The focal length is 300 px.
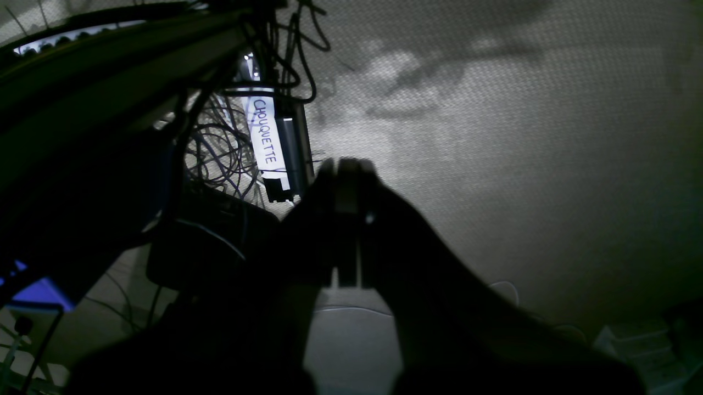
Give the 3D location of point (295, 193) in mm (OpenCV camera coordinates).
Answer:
(-131, -9, 691)

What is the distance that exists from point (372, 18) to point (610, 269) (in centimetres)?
105.1

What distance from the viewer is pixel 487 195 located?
79.1cm

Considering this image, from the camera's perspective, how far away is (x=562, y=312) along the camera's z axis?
107.3cm

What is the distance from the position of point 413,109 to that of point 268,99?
306 millimetres

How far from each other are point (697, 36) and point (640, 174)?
32.0cm

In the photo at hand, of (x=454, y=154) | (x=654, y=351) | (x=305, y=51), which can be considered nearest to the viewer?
(x=305, y=51)

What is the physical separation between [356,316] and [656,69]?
1002 mm

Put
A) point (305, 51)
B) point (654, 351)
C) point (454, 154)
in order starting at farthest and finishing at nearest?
point (654, 351) > point (454, 154) > point (305, 51)

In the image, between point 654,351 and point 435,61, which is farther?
point 654,351

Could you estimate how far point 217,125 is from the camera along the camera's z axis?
63.6cm

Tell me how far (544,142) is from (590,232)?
366 mm

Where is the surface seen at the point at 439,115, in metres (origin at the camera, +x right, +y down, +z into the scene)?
(0.194, -0.183, 0.668)

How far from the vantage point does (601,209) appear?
0.822 m

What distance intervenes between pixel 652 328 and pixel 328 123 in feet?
4.112

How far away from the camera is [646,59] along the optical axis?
61.5 cm

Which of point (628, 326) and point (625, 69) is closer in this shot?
point (625, 69)

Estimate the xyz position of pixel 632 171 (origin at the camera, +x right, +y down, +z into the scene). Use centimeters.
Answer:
(71.5, -6.6, 76.0)

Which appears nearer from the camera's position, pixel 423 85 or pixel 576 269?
pixel 423 85

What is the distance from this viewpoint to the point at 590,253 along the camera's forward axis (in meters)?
0.916

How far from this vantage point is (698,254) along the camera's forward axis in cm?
93.6

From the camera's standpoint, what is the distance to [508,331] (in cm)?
5.1

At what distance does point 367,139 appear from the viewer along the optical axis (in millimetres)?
694
